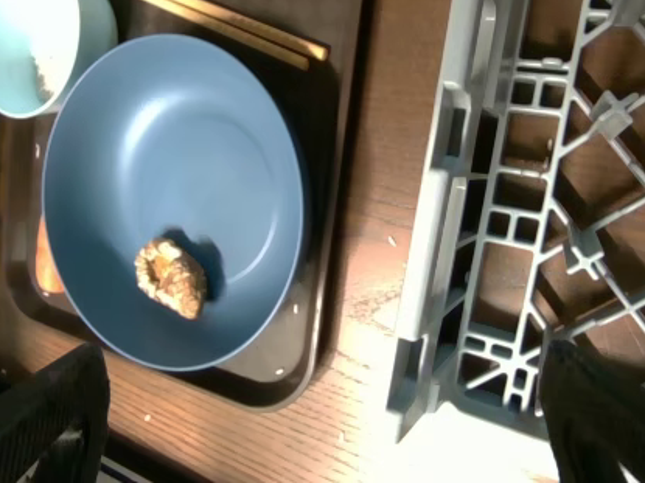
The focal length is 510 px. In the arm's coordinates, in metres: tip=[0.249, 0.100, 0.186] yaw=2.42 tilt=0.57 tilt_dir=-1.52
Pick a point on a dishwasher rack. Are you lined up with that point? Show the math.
Dishwasher rack: at (491, 205)
Where the gripper would land: (476, 259)
Gap right in the picture ≈ 0.007 m
Gap up in the picture ≈ 0.027 m
Picture right, in the arm's axes = (cos(yaw), sin(yaw)) = (cos(2.42), sin(2.42)) = (-0.751, 0.661)
Picture up, in the arm's axes = (-sin(yaw), cos(yaw)) = (-0.661, -0.751)
Move = gap right * picture right + gap up * picture up = 0.007 * (-0.751, 0.661) + 0.027 * (-0.661, -0.751) = (-0.023, -0.016) m
Goal = tip + move = (0.249, 0.100) + (-0.023, -0.016) = (0.226, 0.084) m
Length of the move = sqrt((-0.023)^2 + (-0.016)^2) = 0.028 m
Lined up (within 0.02 m)? 0.028 >= 0.02, so no
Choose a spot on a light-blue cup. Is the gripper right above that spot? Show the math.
Light-blue cup: at (42, 22)
Where the gripper would land: (476, 259)
Gap right in the picture ≈ -0.335 m
Gap up in the picture ≈ 0.166 m
Picture right, in the arm's axes = (cos(yaw), sin(yaw)) = (cos(2.42), sin(2.42)) = (-0.751, 0.661)
Picture up, in the arm's axes = (-sin(yaw), cos(yaw)) = (-0.661, -0.751)
Move = gap right * picture right + gap up * picture up = -0.335 * (-0.751, 0.661) + 0.166 * (-0.661, -0.751) = (0.142, -0.346) m
Goal = tip + move = (0.249, 0.100) + (0.142, -0.346) = (0.391, -0.246) m
Length of the move = sqrt(0.142^2 + (-0.346)^2) = 0.374 m
Lined up (within 0.02 m)? 0.374 >= 0.02, so no
